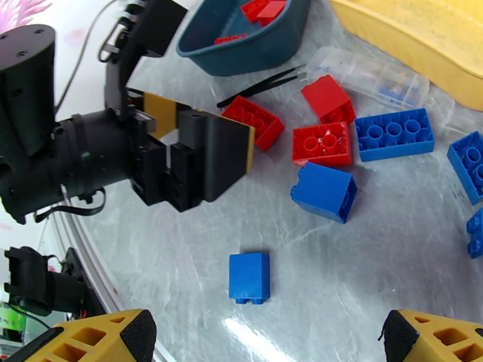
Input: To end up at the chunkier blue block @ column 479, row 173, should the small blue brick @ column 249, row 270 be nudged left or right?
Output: right
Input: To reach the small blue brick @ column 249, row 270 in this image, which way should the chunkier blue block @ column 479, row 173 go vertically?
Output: down
